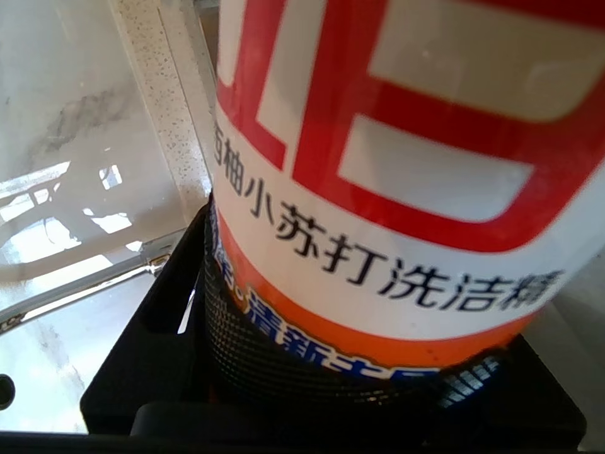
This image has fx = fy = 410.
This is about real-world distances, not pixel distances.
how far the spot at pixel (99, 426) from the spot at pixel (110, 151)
45.1 cm

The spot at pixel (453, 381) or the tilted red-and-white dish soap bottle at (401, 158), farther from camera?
The spot at pixel (453, 381)

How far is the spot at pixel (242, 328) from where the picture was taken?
7.2 cm

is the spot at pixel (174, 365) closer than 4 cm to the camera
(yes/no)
No

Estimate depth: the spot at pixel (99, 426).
6.7 cm

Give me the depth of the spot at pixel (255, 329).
6.9 cm

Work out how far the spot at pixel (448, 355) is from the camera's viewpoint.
6.6 cm

